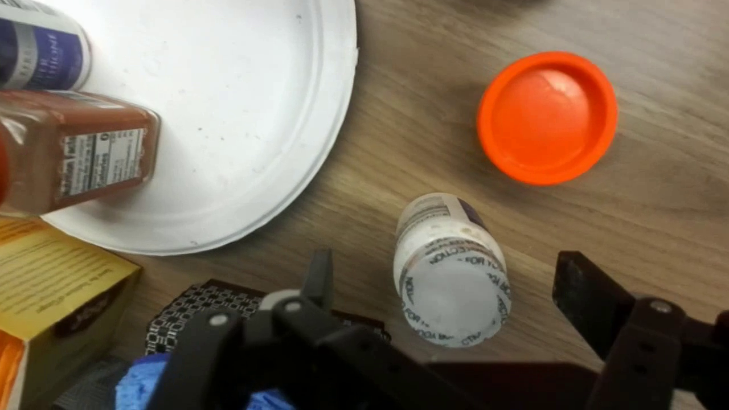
The actual distance between the white-lidded jar seen at (450, 285) and pixel (638, 350) is close to 0.07 m.
The distance from the camera to pixel (110, 113) exceeds that to the white-lidded jar seen at (450, 285) by 0.04 m.
The depth at pixel (209, 383) is 0.09 m.
From the camera's viewpoint, the farther of pixel (638, 350) and pixel (147, 136) is pixel (147, 136).
